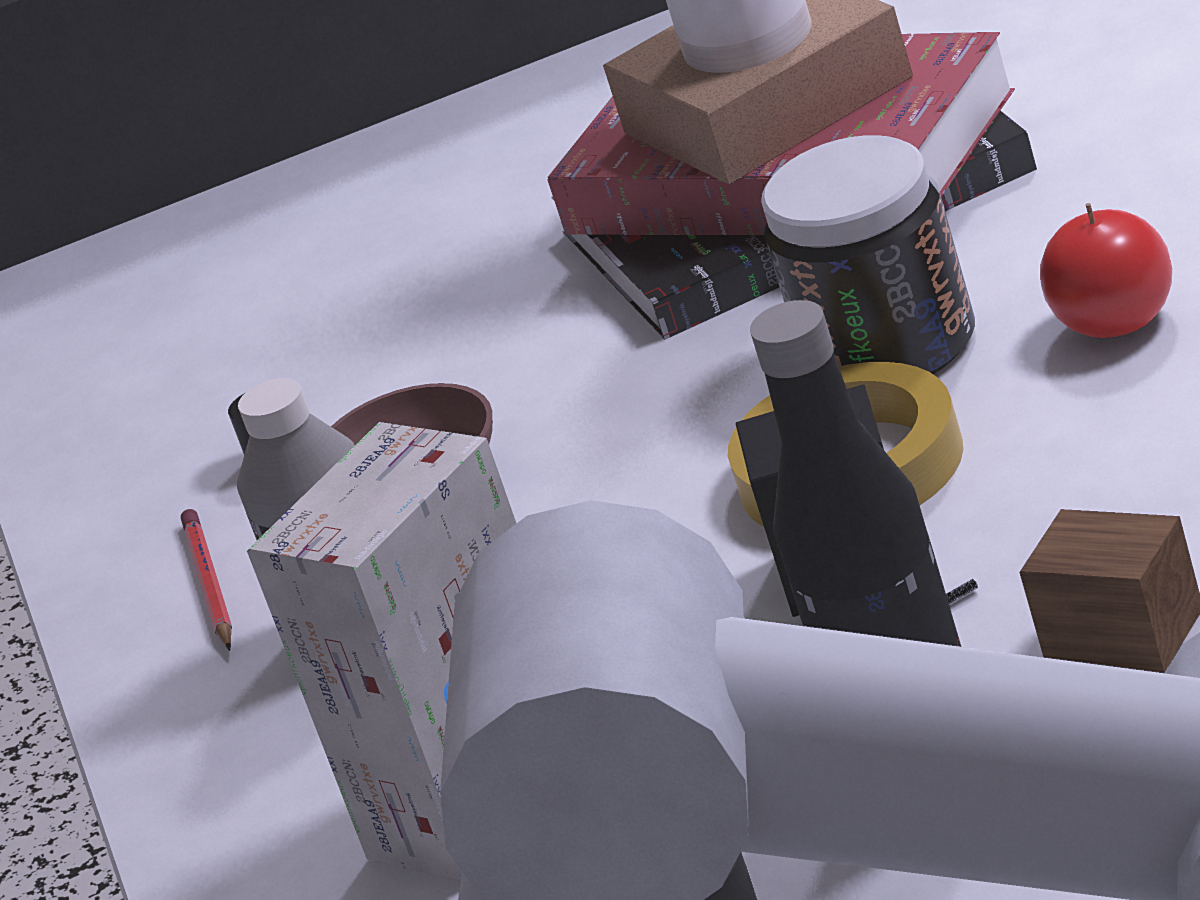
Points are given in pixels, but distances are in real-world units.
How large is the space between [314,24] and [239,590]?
0.454m

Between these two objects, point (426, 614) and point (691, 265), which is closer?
point (426, 614)

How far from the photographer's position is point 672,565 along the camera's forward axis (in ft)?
4.932

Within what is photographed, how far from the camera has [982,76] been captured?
234.5 centimetres

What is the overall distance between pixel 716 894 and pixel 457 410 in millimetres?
554

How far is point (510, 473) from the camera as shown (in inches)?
88.29

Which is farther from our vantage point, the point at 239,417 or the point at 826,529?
the point at 239,417

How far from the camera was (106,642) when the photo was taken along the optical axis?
2.217 m

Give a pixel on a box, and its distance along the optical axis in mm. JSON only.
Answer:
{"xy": [763, 96], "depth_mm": 2295}

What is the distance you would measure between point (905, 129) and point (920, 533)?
0.472 meters

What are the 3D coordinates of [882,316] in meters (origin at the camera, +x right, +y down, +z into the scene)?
(0.134, -0.063, 2.180)

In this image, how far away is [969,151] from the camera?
2332 mm

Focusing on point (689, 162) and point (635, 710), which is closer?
point (635, 710)

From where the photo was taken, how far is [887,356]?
2.191 meters

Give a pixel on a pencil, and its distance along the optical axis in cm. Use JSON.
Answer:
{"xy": [207, 576], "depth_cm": 222.5}

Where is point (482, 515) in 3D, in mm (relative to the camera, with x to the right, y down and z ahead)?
(-50, 28, 1946)

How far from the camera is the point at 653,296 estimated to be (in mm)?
2301

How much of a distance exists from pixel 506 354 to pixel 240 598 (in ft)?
0.699

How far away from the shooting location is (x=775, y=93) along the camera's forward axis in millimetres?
2298
